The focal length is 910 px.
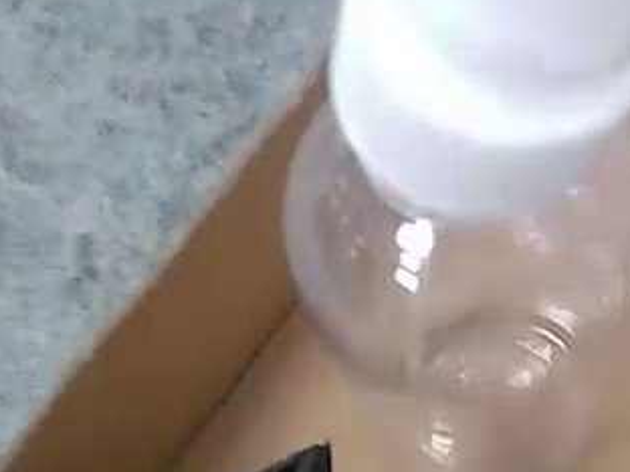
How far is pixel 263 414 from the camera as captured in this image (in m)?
0.205

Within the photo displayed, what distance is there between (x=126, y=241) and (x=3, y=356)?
1.50 inches

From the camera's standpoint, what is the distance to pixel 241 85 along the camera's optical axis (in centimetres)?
24.1

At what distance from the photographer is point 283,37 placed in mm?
245

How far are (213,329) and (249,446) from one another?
29mm

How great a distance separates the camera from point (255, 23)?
0.816 feet

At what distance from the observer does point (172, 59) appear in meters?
0.247

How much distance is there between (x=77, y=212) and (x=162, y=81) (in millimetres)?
41

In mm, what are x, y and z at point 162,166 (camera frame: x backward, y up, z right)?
(-235, 17, -37)

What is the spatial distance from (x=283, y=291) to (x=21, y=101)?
0.091 m

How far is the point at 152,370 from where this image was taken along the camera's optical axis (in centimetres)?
18.6

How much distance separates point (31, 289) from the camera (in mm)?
225

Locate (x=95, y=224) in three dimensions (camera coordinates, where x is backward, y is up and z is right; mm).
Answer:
(-231, 2, -52)

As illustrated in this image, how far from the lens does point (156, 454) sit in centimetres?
19.8

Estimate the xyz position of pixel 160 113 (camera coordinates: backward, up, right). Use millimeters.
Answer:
(-242, 30, -38)

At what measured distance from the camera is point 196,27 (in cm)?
25.1
